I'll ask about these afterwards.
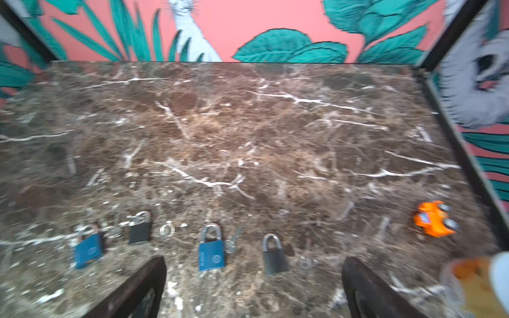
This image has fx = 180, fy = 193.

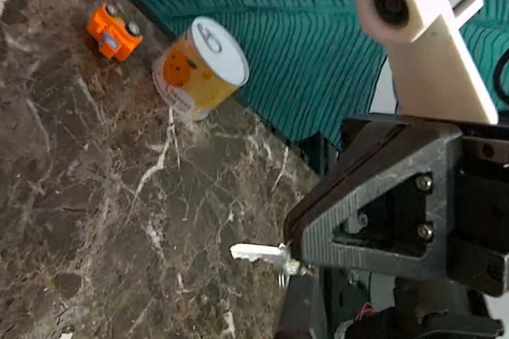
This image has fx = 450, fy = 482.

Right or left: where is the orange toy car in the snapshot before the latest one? right
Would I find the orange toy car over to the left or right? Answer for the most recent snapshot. left
